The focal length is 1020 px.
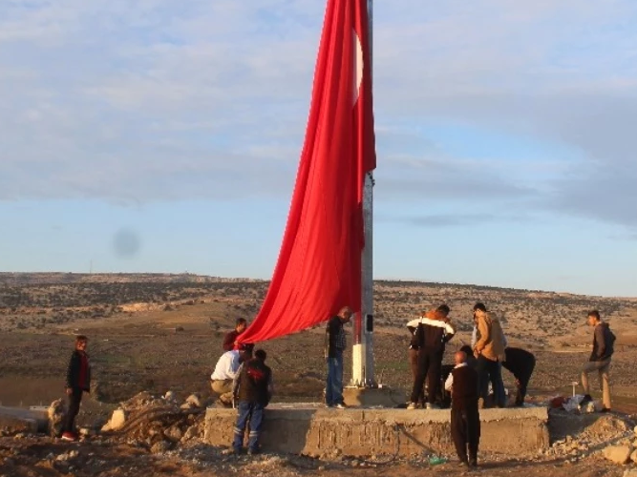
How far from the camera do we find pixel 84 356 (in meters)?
13.2

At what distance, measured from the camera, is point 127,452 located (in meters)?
11.8

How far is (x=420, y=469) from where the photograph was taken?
1113 centimetres

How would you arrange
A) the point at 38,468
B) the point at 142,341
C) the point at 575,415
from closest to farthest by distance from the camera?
1. the point at 38,468
2. the point at 575,415
3. the point at 142,341

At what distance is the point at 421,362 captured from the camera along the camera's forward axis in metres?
12.6

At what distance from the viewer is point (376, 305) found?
2811 inches

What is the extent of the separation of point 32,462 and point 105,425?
3.27 meters

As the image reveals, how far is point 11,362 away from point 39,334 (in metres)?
14.5

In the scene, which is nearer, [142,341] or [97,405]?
[97,405]

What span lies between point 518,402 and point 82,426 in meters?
6.65

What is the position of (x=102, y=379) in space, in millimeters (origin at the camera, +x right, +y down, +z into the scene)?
(-6596, 4304, 32182)

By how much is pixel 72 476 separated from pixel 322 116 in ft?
19.2

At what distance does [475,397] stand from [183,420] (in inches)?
160

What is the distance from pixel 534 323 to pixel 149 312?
25.2 meters

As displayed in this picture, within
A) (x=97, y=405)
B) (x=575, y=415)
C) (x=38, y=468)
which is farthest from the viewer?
(x=97, y=405)

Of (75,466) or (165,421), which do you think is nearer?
(75,466)

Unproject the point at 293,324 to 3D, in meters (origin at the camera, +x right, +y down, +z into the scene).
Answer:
(-0.32, 1.13, 13.57)

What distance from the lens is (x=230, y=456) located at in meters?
11.7

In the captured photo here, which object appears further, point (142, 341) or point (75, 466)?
point (142, 341)

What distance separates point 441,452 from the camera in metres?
12.1

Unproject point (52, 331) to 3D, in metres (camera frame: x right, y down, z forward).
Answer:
(-14.64, 5.09, 57.88)

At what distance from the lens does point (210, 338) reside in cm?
5259

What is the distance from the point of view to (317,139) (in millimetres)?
14022
